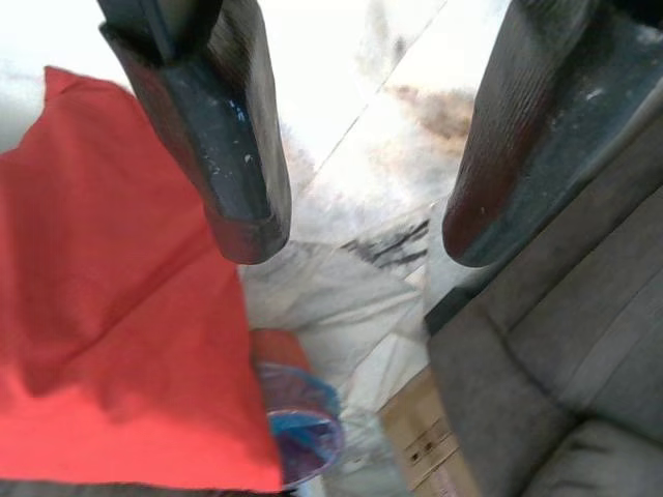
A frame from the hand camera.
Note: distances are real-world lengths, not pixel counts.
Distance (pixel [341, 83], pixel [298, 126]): 10.4 cm
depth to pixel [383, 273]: 94.3 cm
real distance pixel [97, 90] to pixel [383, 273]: 64.5 cm
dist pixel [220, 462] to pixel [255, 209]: 36.2 cm
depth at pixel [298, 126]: 72.2 cm
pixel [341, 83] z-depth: 69.9 cm
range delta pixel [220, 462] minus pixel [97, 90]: -23.0 cm
